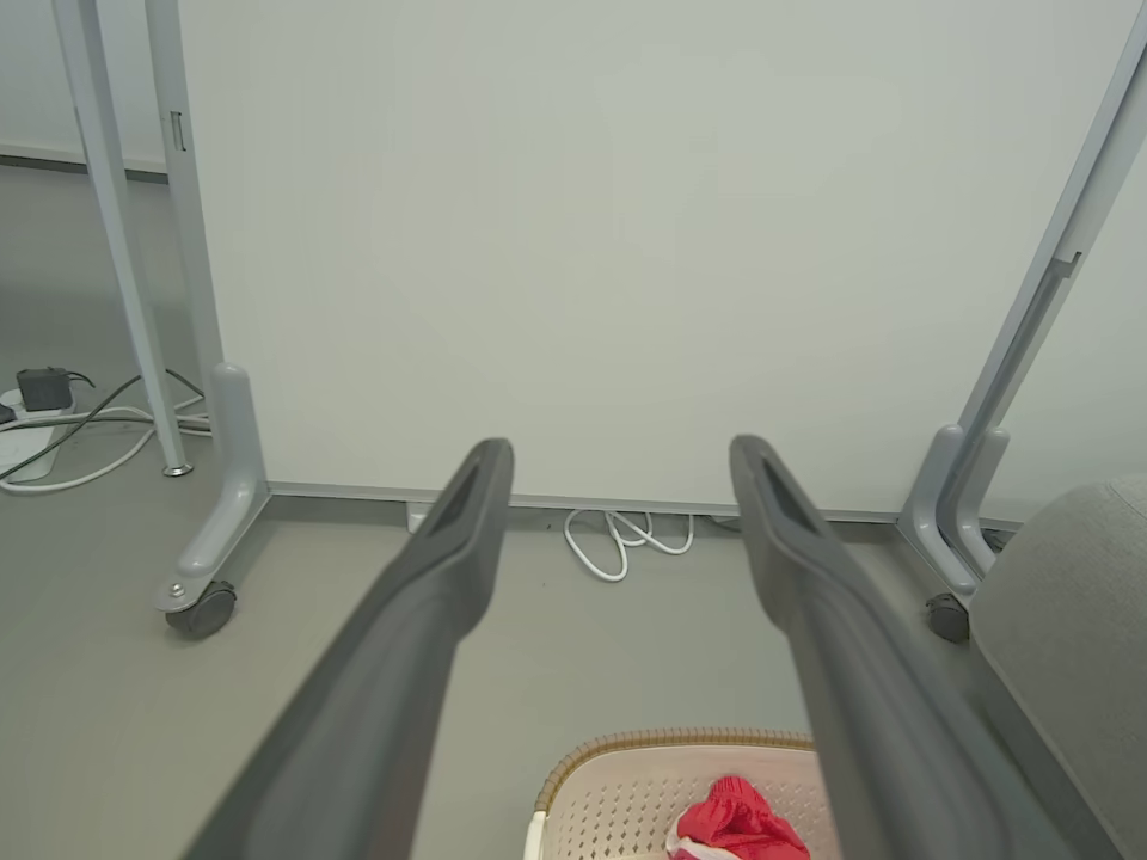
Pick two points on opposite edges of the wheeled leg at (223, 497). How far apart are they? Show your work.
Physical size ≈ 27.5 cm
Endpoints: (189, 633), (250, 393)
Size in pixels = sqrt((250 - 189)^2 + (633 - 393)^2) = 248 px
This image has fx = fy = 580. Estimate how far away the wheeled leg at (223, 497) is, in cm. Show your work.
Depth = focal length * physical size / size in pixels = 580 * 27.5 / 248 = 64.3 cm
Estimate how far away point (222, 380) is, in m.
0.673
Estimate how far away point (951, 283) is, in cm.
73.2
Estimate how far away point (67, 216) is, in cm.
167.0
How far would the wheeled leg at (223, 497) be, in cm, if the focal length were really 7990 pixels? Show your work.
Depth = focal length * physical size / size in pixels = 7990 * 27.5 / 248 = 886.0 cm
